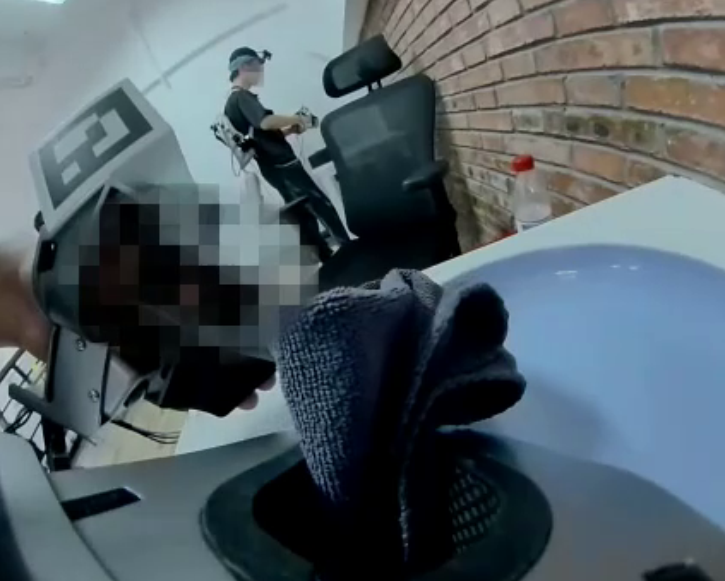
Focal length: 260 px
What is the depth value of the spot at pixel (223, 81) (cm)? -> About 164.2 cm
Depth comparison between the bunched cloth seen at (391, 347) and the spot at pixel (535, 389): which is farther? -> The spot at pixel (535, 389)
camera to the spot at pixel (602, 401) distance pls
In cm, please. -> About 8.9 cm
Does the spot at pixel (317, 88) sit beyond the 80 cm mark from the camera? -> Yes
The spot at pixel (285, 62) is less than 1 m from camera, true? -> No
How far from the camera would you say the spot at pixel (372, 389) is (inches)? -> About 2.4 in
